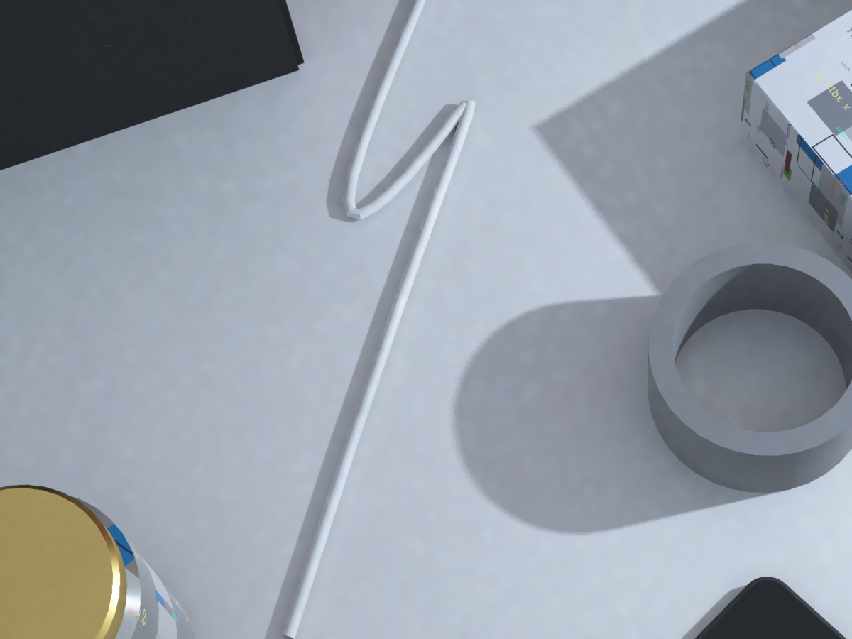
- distance camera point <208, 75>
[metres]
- 0.916m
- Tell me the distance from the viewpoint to point <125, 1>. [metres]
- 0.845m
- What depth does the camera see point <549, 67> at? [metres]
- 0.923m
- Let me know the depth of point <795, 490>. [metres]
- 0.829m
- Work out how far point <813, 270> is from the camera's viewpoint. [metres]
- 0.816m
- I want to know how far point <590, 74> is from the camera. [metres]
- 0.920m
- Could you estimate how far point <626, 442> is from the camera? [metres]
- 0.845m
- Give me the direct distance from point <813, 270> to point <795, 490>. [metres]
- 0.095m
